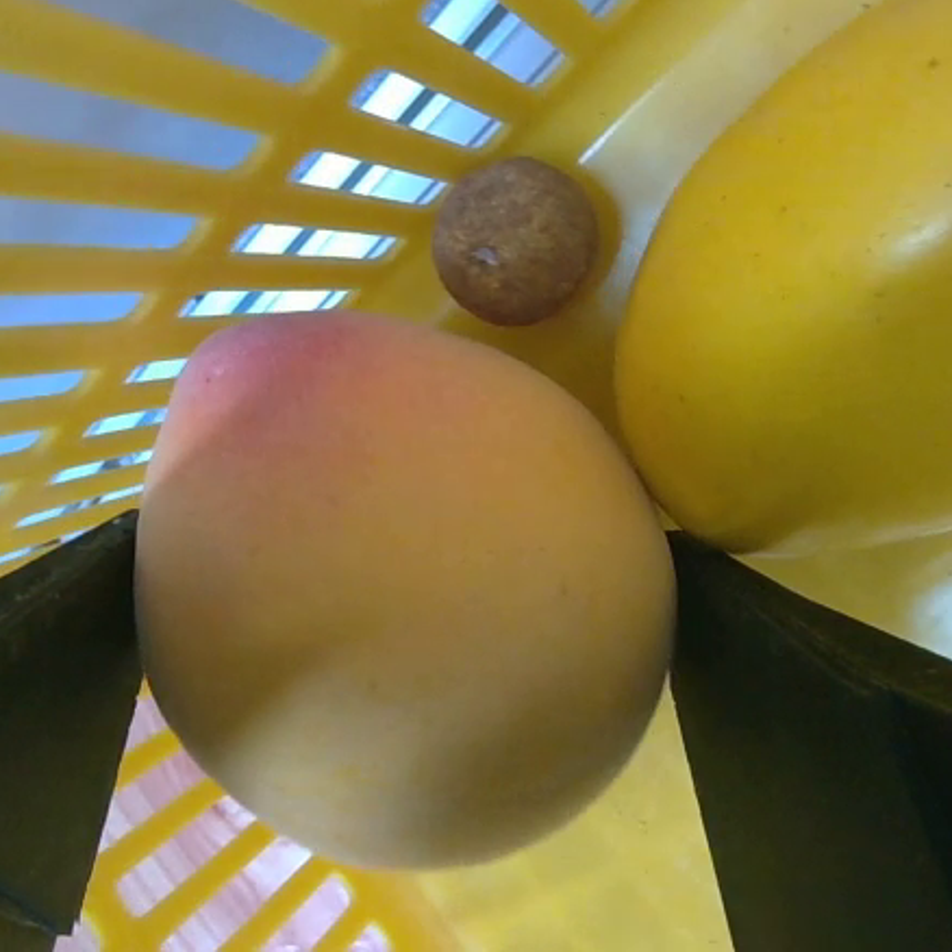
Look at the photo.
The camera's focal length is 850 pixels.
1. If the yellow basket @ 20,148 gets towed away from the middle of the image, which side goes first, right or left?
Left.
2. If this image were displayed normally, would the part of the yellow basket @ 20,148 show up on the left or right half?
Left.
